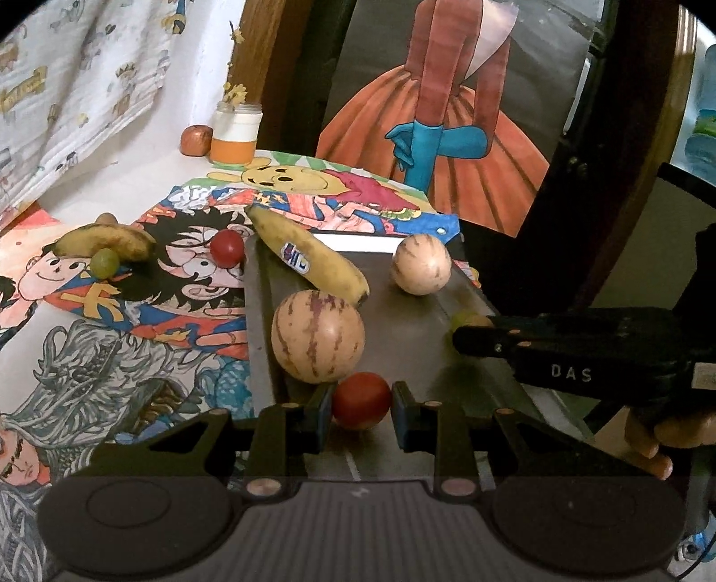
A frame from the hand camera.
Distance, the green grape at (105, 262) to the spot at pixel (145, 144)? 0.354 m
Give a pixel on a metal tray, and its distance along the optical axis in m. (416, 345), 0.242 m
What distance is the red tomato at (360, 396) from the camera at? 0.147 m
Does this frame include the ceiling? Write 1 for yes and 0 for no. 0
